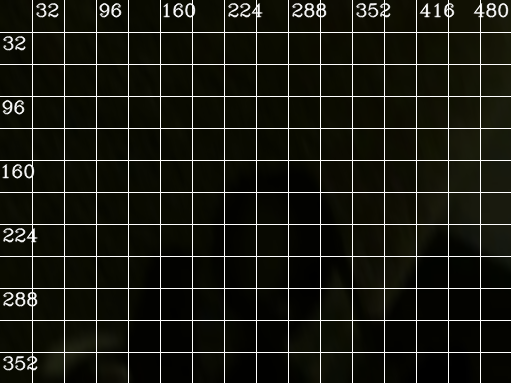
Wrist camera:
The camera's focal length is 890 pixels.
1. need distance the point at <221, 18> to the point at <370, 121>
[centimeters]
About 5.6 centimetres.
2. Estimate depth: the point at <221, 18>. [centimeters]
About 20.2 centimetres.
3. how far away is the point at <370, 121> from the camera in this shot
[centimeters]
About 23.7 centimetres.
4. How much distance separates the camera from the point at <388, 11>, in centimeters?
About 23.6 centimetres.
